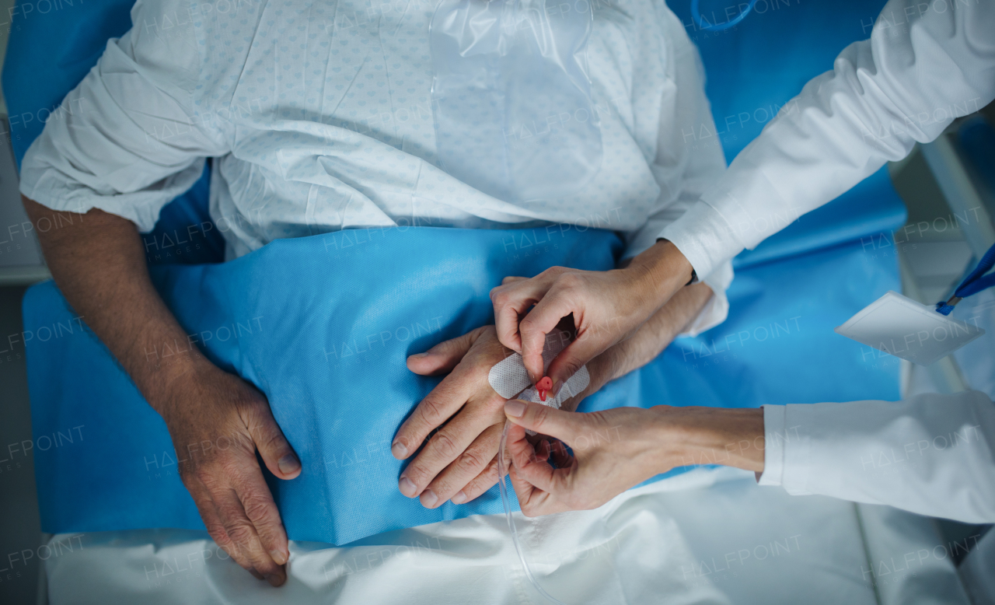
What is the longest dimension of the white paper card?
10.5 cm.
